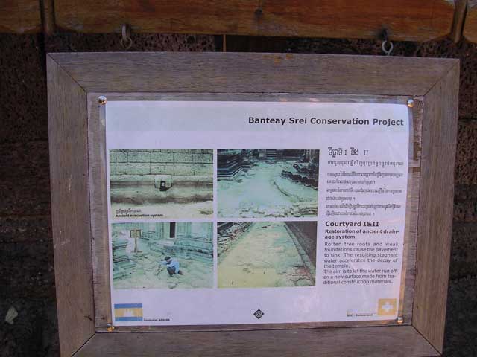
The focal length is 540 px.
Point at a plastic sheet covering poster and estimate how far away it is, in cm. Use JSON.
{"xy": [256, 212], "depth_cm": 75.0}
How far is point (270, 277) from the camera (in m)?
0.764
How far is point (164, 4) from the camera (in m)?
0.743
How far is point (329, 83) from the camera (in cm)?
74.6
